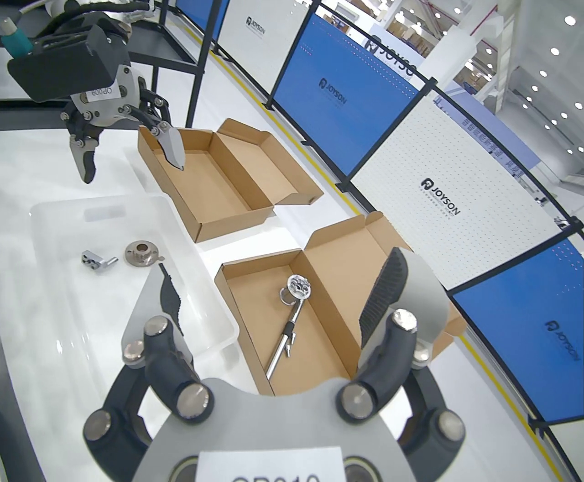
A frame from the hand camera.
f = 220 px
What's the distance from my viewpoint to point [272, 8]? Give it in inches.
89.0 in
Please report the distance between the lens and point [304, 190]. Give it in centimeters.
73.2 cm
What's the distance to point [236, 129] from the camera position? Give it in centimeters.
70.5 cm
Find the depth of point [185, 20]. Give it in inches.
114.7 in
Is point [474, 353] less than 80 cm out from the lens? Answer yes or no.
no
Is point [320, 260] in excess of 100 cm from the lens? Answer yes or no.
no
